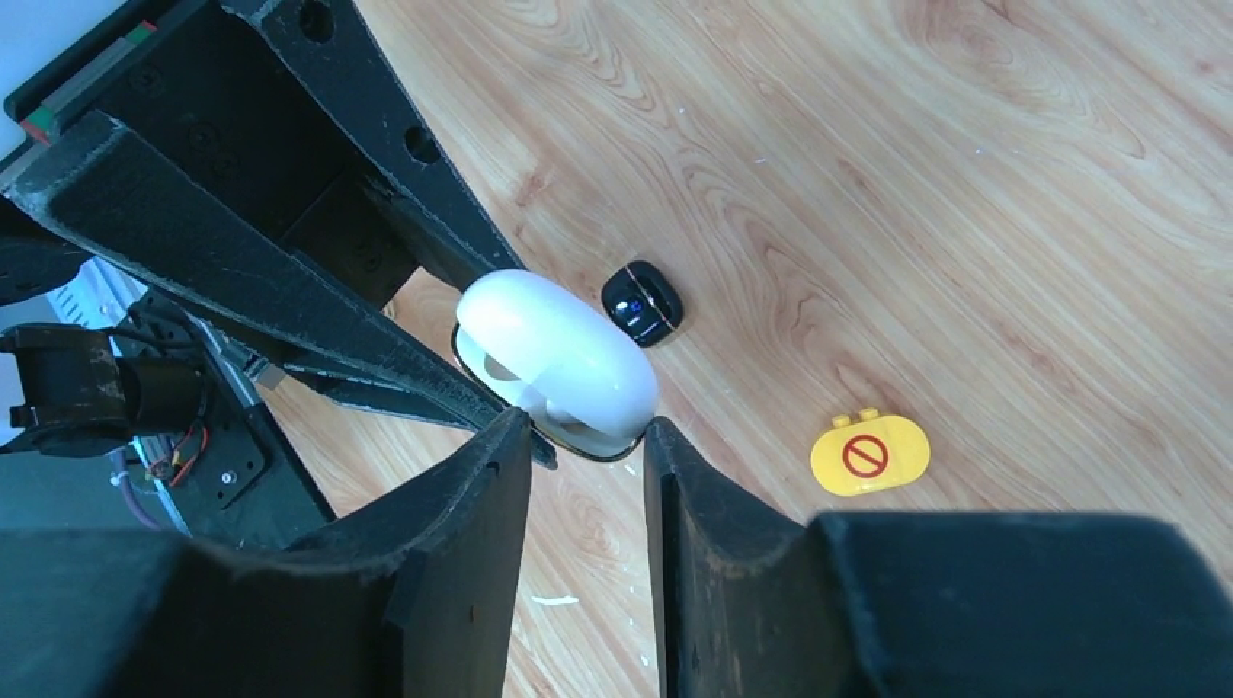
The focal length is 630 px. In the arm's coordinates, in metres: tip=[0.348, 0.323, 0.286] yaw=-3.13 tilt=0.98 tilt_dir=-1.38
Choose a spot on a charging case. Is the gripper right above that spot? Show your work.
Charging case: at (554, 359)
Spot straight below the gripper: (714, 404)
Gap right in the picture: about -0.005 m
Gap up in the picture: about 0.015 m
Picture right, in the arm's axes = (cos(yaw), sin(yaw)) = (cos(-3.13), sin(-3.13)) = (-1.000, -0.012)
Picture up, in the arm's axes = (-sin(yaw), cos(yaw)) = (0.012, -1.000)
Move = gap right * picture right + gap up * picture up = -0.005 * (-1.000, -0.012) + 0.015 * (0.012, -1.000) = (0.005, -0.015) m
Goal = tip + move = (0.348, 0.323) + (0.005, -0.015) = (0.353, 0.308) m
Distance to move = sqrt(0.005^2 + (-0.015)^2) = 0.016 m
Lined up (within 0.02 m)? 0.016 < 0.02, so yes
